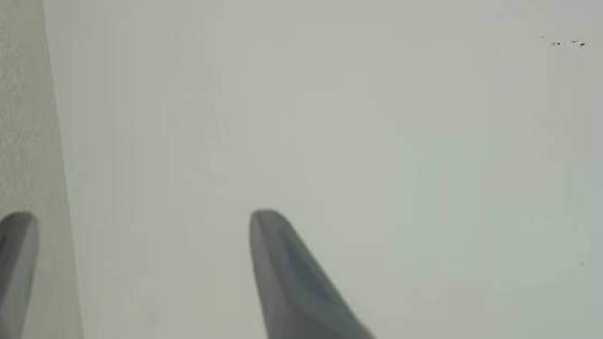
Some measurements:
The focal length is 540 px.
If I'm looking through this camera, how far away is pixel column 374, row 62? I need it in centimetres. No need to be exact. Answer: approximately 62cm
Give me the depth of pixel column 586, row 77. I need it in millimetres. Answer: approximately 661mm
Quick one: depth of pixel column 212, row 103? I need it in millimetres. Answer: approximately 617mm
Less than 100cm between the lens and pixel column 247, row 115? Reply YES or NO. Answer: YES
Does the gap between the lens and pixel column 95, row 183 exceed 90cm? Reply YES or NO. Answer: NO
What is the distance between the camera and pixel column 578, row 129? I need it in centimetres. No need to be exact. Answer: approximately 69cm
